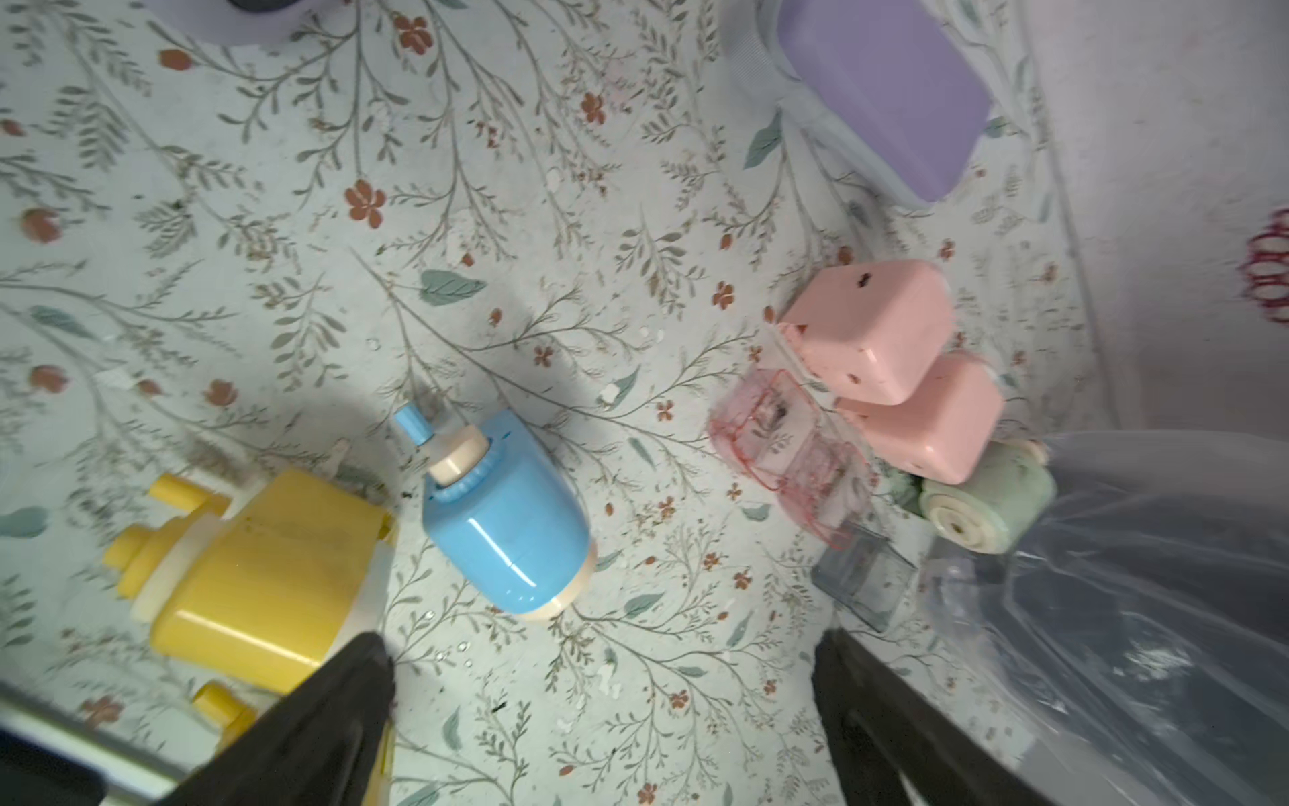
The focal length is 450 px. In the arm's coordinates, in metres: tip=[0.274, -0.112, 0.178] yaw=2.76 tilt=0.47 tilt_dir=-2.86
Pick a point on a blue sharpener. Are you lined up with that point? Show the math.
Blue sharpener: at (509, 516)
Going straight down, the gripper lands at: (529, 493)
Gap right in the picture ≈ -0.008 m
Gap up in the picture ≈ -0.007 m
Picture right, in the arm's axes = (cos(yaw), sin(yaw)) = (cos(2.76), sin(2.76)) = (-0.928, 0.372)
Picture up, in the arm's axes = (-sin(yaw), cos(yaw)) = (-0.372, -0.928)
Move = gap right × picture right + gap up × picture up = -0.008 × (-0.928, 0.372) + (-0.007) × (-0.372, -0.928) = (0.010, 0.004) m
Goal = tip + move = (0.274, -0.112) + (0.010, 0.004) = (0.284, -0.108) m
Distance to move = √(0.010² + 0.004²) = 0.011 m
Lined up (within 0.02 m)? 0.011 < 0.02, so yes
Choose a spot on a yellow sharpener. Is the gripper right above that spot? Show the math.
Yellow sharpener: at (258, 566)
Going straight down, the gripper lands at: (529, 493)
Gap right in the picture ≈ -0.091 m
Gap up in the picture ≈ -0.013 m
Picture right, in the arm's axes = (cos(yaw), sin(yaw)) = (cos(2.76), sin(2.76)) = (-0.928, 0.372)
Picture up, in the arm's axes = (-sin(yaw), cos(yaw)) = (-0.372, -0.928)
Move = gap right × picture right + gap up × picture up = -0.091 × (-0.928, 0.372) + (-0.013) × (-0.372, -0.928) = (0.089, -0.022) m
Goal = tip + move = (0.274, -0.112) + (0.089, -0.022) = (0.363, -0.134) m
Distance to move = √(0.089² + (-0.022)²) = 0.092 m
Lined up (within 0.02 m)? 0.092 ≥ 0.02, so no
